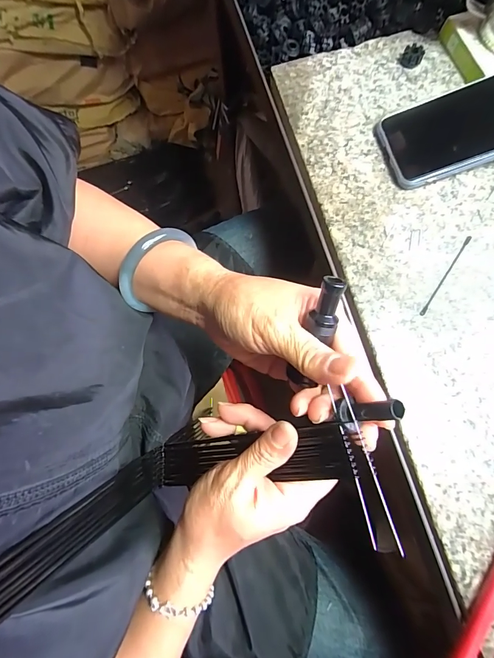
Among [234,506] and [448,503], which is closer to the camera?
[234,506]

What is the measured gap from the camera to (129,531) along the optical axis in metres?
0.251

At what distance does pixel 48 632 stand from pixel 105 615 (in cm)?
2.9

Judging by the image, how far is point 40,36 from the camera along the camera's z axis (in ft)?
2.805

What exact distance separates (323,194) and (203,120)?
37.56 inches

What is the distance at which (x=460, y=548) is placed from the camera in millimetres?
249

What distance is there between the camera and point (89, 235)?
261 millimetres

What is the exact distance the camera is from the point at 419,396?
275mm

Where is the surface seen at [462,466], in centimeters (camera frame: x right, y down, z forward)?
(16.0, 10.2, 26.1)

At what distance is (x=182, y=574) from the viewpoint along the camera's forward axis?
224mm

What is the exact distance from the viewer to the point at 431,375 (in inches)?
10.95

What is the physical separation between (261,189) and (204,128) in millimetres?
424

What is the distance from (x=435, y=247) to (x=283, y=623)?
0.393 meters

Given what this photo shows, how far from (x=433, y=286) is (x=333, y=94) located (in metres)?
0.213

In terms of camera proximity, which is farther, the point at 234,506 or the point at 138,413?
the point at 138,413

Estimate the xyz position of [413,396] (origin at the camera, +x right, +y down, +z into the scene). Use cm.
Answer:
(13.1, 5.3, 27.5)

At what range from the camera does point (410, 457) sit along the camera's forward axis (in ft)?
0.873

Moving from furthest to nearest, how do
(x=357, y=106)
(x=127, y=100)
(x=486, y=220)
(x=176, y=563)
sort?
(x=127, y=100)
(x=357, y=106)
(x=486, y=220)
(x=176, y=563)

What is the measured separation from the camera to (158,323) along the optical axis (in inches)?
12.62

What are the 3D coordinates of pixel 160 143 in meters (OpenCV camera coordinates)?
(-0.292, -0.631, 1.190)

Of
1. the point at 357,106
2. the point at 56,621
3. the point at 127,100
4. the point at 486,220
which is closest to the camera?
the point at 56,621

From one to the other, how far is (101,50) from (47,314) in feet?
3.325

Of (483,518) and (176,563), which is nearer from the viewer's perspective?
(176,563)
